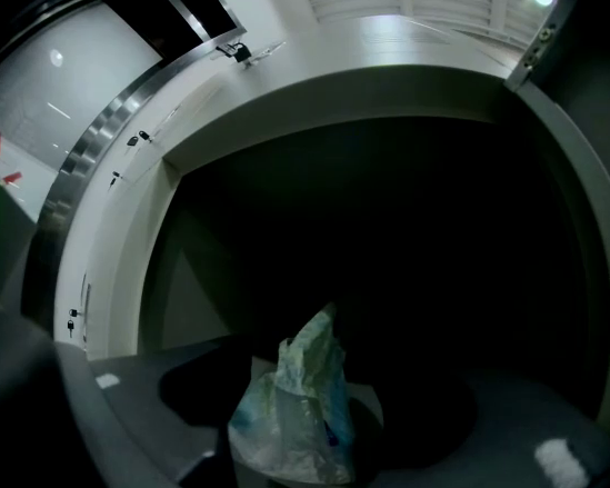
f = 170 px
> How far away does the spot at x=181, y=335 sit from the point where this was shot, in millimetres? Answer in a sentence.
The distance from the camera to the spot at x=181, y=335 is 158 mm.
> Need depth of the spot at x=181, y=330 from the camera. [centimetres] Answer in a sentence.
Seen from the camera, the spot at x=181, y=330 lies at a depth of 15.9 cm.
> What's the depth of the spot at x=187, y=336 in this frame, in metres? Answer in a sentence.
The distance between the lens and the spot at x=187, y=336 is 0.164 m.
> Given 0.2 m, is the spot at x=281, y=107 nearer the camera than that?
yes
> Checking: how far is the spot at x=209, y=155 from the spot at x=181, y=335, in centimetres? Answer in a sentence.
The distance from the spot at x=209, y=155 to the spot at x=181, y=335 is 19.6 cm.
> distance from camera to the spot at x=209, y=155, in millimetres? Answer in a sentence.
In this image, the depth of the spot at x=209, y=155 is roughly 114 mm.
